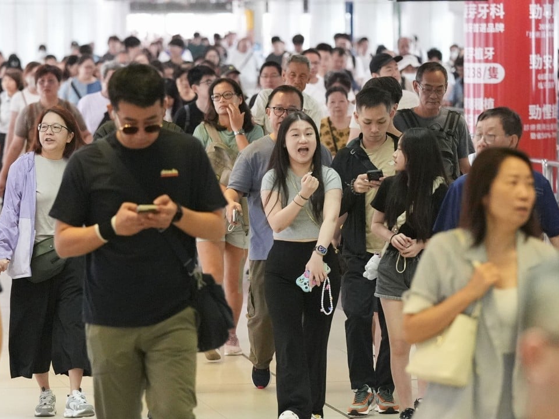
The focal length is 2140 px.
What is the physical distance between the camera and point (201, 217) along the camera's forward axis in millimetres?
7834

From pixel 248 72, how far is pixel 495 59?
21370 millimetres

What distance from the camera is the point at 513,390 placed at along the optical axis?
6874 mm

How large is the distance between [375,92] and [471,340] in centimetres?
566

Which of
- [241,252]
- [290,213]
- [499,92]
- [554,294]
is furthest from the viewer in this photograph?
[499,92]

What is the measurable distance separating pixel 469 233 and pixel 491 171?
214mm

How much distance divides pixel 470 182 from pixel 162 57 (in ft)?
189

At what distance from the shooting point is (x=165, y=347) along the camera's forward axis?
7.87 m

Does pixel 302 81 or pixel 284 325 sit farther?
pixel 302 81

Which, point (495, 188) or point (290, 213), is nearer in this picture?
point (495, 188)

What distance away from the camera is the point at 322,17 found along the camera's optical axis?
236 ft

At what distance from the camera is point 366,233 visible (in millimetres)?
12275

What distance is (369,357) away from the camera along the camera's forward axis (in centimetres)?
1249

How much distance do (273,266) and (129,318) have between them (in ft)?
11.8

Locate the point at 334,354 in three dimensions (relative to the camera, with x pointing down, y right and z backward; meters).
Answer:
(1.05, 0.40, -15.56)

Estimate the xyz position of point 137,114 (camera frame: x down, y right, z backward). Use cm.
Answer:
(-34, -51, -762)

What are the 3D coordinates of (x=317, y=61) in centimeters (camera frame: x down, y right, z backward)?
(-195, 50, -2825)

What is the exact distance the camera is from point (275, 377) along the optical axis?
47.2ft

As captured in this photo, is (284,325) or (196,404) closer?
(196,404)

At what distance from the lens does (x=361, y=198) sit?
12.3 metres

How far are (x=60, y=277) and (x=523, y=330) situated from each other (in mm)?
8467

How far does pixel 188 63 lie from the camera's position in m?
34.0

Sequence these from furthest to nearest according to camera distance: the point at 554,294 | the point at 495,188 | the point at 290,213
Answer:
1. the point at 290,213
2. the point at 495,188
3. the point at 554,294
